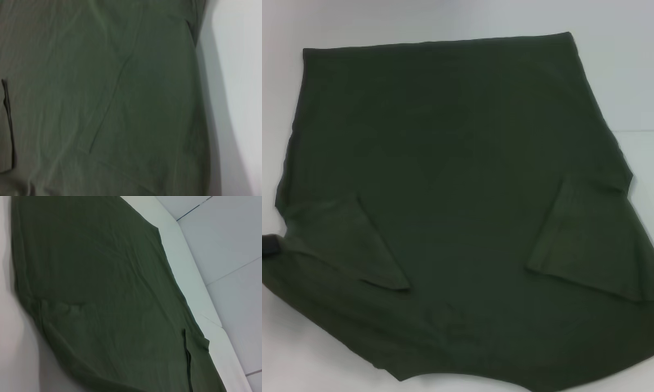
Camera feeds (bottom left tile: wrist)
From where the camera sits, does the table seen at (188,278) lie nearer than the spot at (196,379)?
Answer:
No.
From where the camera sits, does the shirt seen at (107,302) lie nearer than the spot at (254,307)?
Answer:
Yes.
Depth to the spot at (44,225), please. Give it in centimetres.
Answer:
34.8 centimetres.
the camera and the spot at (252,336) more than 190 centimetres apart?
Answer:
No.
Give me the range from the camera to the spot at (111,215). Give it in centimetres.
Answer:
56.5 centimetres.
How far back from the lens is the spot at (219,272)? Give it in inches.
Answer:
39.4 inches.
